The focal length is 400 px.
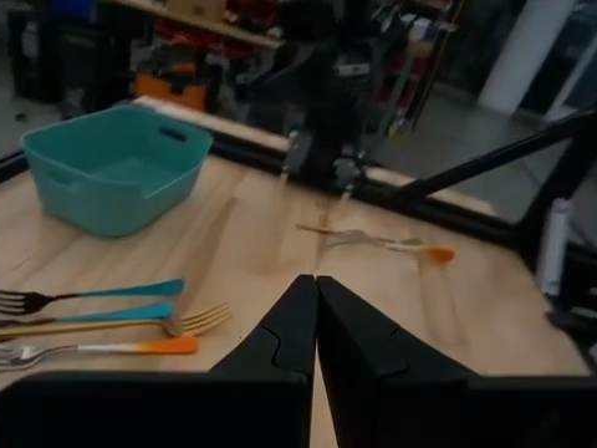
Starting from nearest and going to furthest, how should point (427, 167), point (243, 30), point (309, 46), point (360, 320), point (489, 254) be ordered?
point (360, 320) → point (309, 46) → point (489, 254) → point (243, 30) → point (427, 167)

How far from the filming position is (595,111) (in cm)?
55.7

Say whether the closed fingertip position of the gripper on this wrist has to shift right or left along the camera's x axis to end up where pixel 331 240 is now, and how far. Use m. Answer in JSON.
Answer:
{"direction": "right", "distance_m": 0.039}

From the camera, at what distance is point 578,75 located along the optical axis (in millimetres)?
4238

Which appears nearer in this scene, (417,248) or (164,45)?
(417,248)

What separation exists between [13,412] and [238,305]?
0.379 m

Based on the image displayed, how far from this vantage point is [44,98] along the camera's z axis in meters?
2.880

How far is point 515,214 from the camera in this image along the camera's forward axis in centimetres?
74.4

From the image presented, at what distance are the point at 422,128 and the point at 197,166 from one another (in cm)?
358.3

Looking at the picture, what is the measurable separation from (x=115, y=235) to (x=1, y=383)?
18.6 cm

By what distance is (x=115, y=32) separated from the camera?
2789 mm

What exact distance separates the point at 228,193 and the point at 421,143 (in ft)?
10.006

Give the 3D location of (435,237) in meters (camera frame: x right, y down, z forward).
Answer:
(0.219, 0.021, 0.650)

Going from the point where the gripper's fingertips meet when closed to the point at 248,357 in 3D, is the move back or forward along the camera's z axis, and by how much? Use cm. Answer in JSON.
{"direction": "back", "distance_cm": 4.7}

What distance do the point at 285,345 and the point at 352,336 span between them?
0.041 ft

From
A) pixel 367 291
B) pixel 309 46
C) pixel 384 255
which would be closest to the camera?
pixel 309 46

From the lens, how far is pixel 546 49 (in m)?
4.172

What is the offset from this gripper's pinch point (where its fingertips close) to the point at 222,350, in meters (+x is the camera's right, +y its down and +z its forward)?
(-0.074, 0.092, 0.244)

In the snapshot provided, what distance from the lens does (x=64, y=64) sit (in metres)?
2.689

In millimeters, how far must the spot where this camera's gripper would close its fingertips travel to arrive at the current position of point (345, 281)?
386

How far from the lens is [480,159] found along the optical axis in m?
0.624

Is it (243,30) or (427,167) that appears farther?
(427,167)

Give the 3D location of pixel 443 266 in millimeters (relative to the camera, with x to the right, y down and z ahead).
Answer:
(206, 61, 581)

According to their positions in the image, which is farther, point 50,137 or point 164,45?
point 164,45

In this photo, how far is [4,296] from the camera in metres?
0.331

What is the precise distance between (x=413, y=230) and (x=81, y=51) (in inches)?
109.73

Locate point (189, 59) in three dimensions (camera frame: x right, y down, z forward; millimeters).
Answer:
(-843, -1272, 3082)
